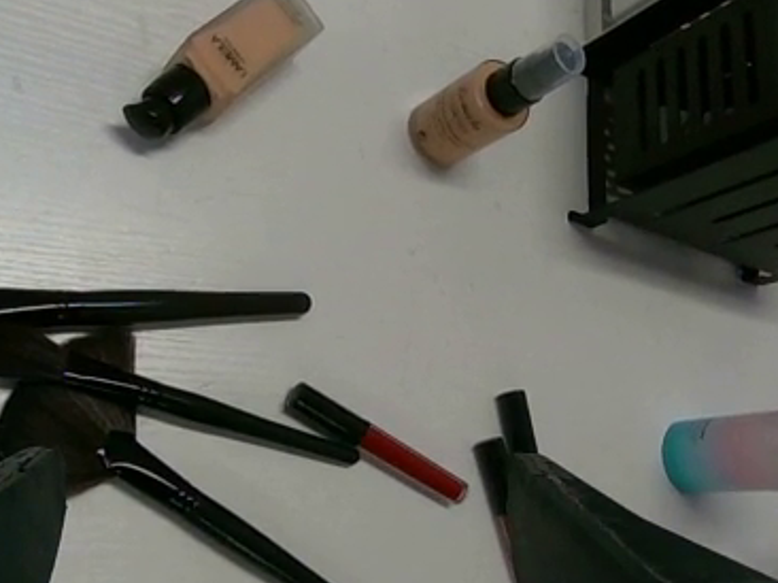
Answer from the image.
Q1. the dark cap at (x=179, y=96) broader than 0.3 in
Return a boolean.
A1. True

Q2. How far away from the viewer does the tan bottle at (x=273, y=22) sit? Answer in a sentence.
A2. From where the picture was taken, the tan bottle at (x=273, y=22) is about 14.3 in away.

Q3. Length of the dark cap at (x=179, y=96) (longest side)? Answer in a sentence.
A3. The real-world length of the dark cap at (x=179, y=96) comes to approximately 1.4 in.

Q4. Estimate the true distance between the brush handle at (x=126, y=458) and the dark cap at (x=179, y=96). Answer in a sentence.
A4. In the real scene, the brush handle at (x=126, y=458) and the dark cap at (x=179, y=96) are separated by 5.9 in, point to point.

